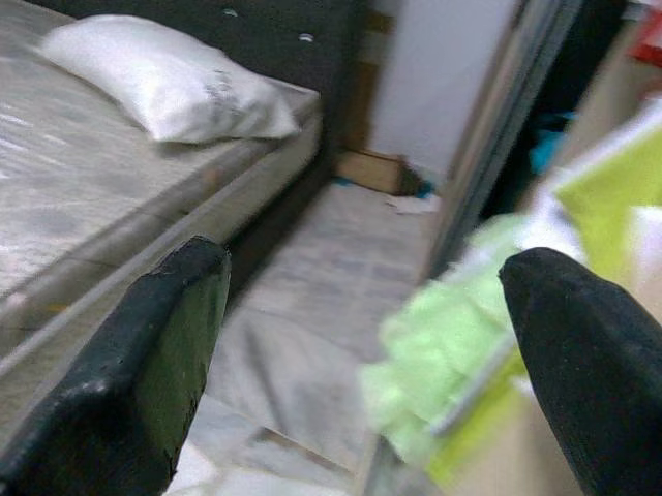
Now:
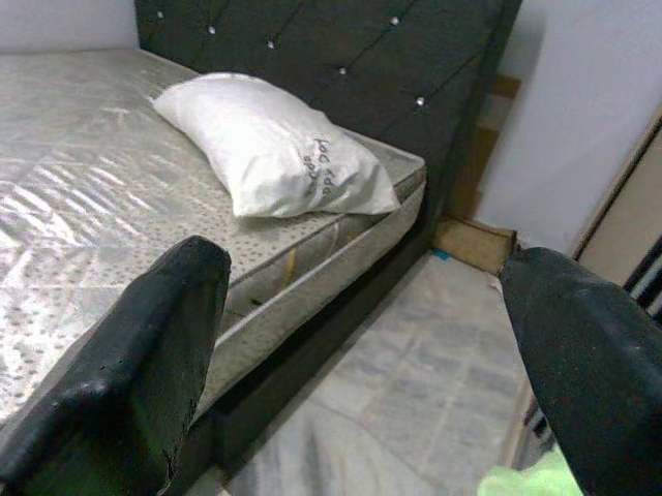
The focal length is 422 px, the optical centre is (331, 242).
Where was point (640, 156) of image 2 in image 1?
[491, 78]
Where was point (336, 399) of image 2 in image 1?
[266, 303]
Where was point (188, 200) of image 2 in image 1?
[102, 135]
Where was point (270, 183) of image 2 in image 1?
[181, 110]
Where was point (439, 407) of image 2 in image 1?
[351, 298]
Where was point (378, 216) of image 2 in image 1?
[281, 139]
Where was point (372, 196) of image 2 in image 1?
[275, 122]
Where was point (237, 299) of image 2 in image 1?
[166, 207]
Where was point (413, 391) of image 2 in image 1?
[329, 289]
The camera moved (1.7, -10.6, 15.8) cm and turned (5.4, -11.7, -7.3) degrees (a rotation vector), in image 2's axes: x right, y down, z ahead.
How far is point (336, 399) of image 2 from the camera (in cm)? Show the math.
In image 1: (266, 303)
Lens distortion: small
With the camera's turn undone = (266, 303) rotated by (-5.4, 11.7, 7.3) degrees = (342, 340)
Parallax in y = 340 − 399 = -59 px
Pixels from centre = 340 − 242 = 98 px
Depth = (focal length × move down − pixels from centre × move ahead) / parallax = (422 × (-10.6) − 98 × 15.8) / (-59) = (-4473.2 − 1548.4) / (-59) = -6021.6 / (-59) = 102.1 cm
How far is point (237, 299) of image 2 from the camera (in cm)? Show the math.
In image 1: (166, 207)
Lens distortion: small
With the camera's turn undone = (166, 207) rotated by (-5.4, 11.7, 7.3) degrees = (262, 234)
Parallax in y = 234 − 299 = -65 px
Pixels from centre = 234 − 242 = -8 px
Depth = (focal length × move down − pixels from centre × move ahead) / parallax = (422 × (-10.6) − (-8) × 15.8) / (-65) = (-4473.2 − (-126.4)) / (-65) = -4346.8 / (-65) = 66.9 cm
